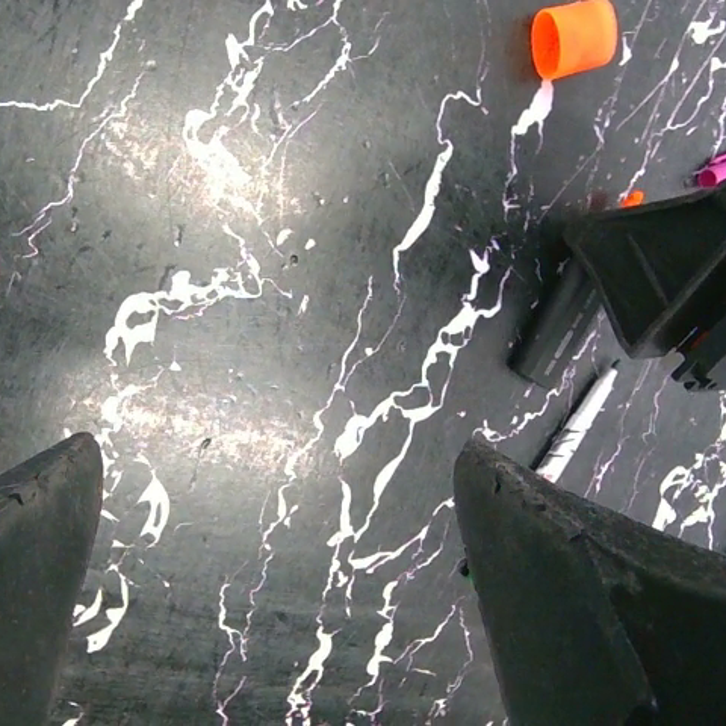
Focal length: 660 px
With pixel x increasing to the right, is the image centre's x minus the orange cap seen at x=580, y=44's x-coordinate negative or positive? Format: JSON
=> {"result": "negative"}
To slide the orange cap seen at x=580, y=44 away from the centre of the photo, which side of it should you push on, left or right? Format: JSON
=> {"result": "left"}
